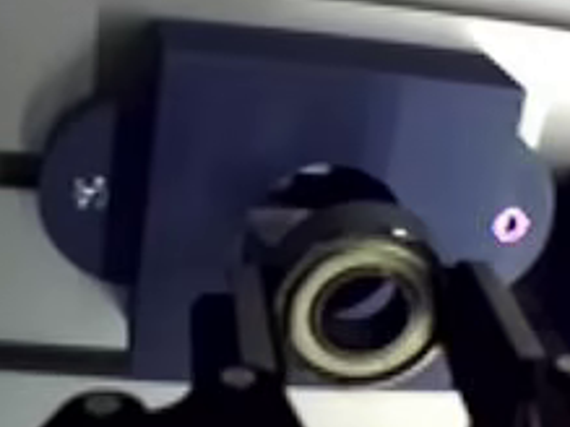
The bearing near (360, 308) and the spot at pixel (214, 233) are 4 cm apart.
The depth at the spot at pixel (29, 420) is 25 cm.
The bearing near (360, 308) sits 18 cm from the camera.
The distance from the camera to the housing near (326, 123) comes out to 20 cm.
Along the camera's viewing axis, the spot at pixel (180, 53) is 19 cm out.
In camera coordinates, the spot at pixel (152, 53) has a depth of 21 cm.
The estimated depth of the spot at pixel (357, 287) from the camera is 18 cm.
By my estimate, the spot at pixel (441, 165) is 21 cm from the camera.
